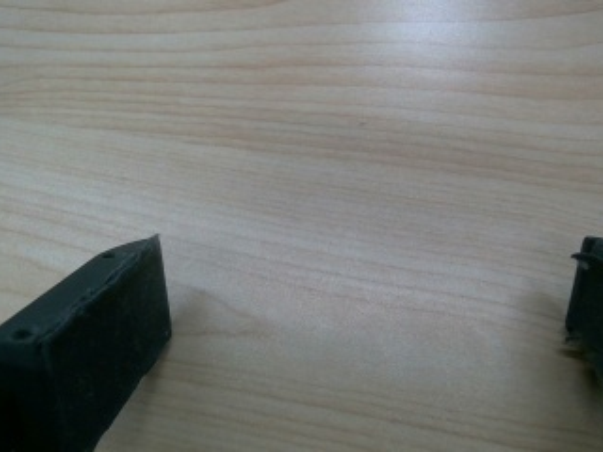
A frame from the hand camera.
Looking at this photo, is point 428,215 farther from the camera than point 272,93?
no

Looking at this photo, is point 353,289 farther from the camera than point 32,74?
no

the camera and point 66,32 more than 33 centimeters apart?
no

